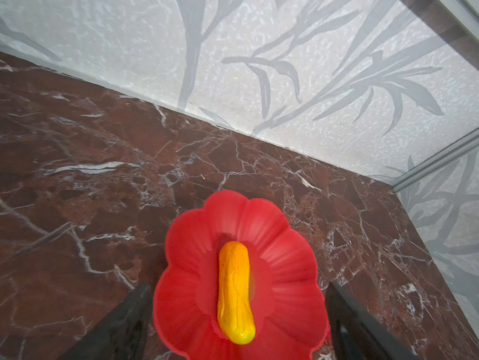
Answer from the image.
The shallow red scalloped plastic dish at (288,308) is located 27.0 cm from the end effector's fingertips.
Compared with the fingertips, the orange-yellow plastic mango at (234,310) sits off to the side by 0.3 cm left.
Looking down the gripper's axis, the fingertips are behind the orange-yellow plastic mango by 9.8 cm.
